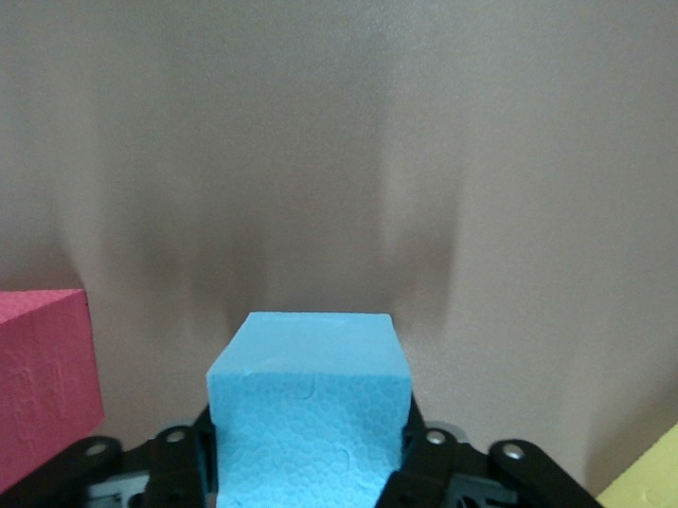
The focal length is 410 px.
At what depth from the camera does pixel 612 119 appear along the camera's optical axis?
16.1cm

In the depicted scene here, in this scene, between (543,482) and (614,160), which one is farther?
(614,160)

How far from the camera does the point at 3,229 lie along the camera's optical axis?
0.551ft

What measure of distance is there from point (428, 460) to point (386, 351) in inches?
1.47

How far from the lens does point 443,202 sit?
0.546ft

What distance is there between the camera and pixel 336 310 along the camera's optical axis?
6.87 inches

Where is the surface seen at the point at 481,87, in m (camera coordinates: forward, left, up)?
(0.159, -0.054, 0.067)

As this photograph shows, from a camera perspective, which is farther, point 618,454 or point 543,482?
point 618,454

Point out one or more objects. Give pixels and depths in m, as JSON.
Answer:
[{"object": "light blue block", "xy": [307, 370], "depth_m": 0.116}]

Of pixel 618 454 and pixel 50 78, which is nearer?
pixel 50 78

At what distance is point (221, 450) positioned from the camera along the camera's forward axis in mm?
121

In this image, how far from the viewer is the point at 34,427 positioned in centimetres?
14.5

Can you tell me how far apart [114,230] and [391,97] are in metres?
0.124

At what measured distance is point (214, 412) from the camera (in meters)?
0.119

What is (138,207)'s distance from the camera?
0.547 ft

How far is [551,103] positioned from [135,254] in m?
0.179

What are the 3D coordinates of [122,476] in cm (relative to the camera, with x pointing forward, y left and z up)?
(10.4, 5.6, -5.6)

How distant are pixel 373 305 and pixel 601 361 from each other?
0.104 m
